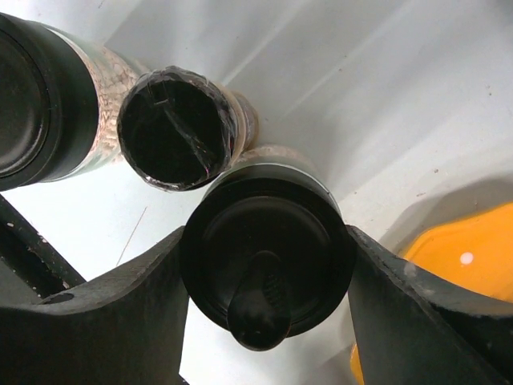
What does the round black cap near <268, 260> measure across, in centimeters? 5.9 cm
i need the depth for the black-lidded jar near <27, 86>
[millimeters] 109 mm
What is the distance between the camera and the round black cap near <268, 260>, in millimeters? 107 mm
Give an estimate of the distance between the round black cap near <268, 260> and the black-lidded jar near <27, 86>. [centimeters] 9.4 cm
